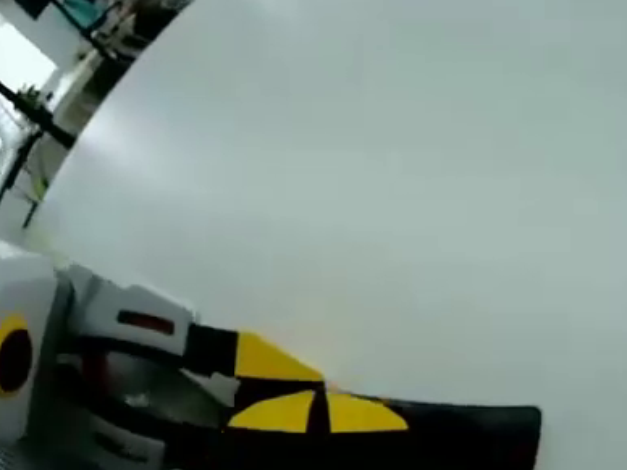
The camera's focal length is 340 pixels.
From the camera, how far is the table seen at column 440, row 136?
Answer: 20.3cm.
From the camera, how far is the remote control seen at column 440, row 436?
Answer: 11.4cm.
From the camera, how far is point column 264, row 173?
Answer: 26.1cm.
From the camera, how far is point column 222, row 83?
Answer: 37.5cm.
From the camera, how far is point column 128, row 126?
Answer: 47.4cm.
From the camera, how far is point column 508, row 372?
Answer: 13.0cm.
